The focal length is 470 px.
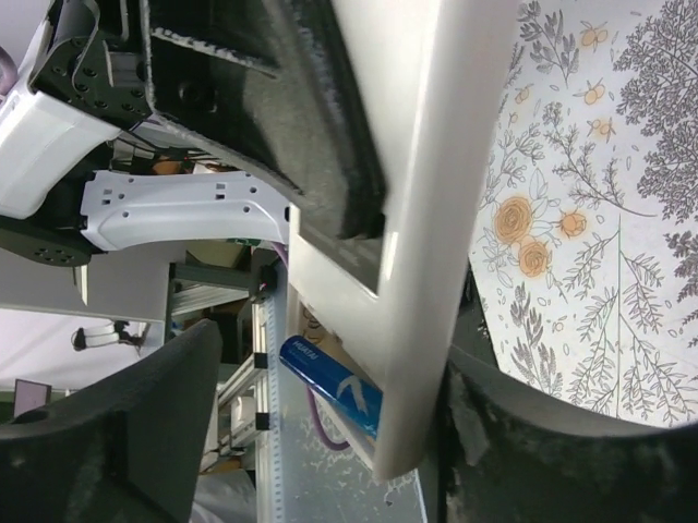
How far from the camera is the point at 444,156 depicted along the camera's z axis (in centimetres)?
7.8

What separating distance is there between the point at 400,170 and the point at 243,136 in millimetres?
50

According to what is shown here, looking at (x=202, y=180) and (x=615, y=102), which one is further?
(x=202, y=180)

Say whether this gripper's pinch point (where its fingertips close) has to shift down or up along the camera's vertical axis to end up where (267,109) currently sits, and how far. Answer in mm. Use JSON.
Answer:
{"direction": "up", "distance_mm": 53}

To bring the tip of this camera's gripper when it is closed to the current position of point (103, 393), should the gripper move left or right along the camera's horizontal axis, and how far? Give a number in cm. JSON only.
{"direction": "left", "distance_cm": 3.2}

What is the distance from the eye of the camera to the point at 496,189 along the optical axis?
41.9 cm

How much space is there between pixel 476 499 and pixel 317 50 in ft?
0.268

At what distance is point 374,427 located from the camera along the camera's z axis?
107 mm

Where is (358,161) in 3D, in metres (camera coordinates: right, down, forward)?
(0.001, -0.017, 0.082)

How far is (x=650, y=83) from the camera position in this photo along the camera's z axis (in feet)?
1.034

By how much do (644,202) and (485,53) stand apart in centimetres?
28.5

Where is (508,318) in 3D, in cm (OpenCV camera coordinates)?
(12.6, 4.6, 38.5)

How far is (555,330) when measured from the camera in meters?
0.346

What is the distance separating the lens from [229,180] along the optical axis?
40.8 centimetres

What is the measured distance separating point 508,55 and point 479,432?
0.060 meters

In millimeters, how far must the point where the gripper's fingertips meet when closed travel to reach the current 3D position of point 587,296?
250

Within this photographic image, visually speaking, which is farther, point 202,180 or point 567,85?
point 202,180

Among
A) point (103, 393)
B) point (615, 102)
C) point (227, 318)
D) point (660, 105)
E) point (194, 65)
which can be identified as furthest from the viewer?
point (227, 318)

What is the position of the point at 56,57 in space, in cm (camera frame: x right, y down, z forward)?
(-14.7, -10.3, 22.4)

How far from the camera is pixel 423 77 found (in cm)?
7.3

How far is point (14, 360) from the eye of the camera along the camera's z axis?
2.760 m

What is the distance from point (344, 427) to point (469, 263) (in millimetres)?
333

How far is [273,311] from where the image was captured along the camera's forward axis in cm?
85.6

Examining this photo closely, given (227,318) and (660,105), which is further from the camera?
(227,318)

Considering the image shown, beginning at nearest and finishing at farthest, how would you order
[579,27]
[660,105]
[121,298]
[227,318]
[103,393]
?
1. [103,393]
2. [660,105]
3. [579,27]
4. [121,298]
5. [227,318]

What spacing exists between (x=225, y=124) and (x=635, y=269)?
11.09 inches

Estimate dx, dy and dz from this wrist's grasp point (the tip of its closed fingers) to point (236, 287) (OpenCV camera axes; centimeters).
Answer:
(-60.5, 11.9, 237.8)
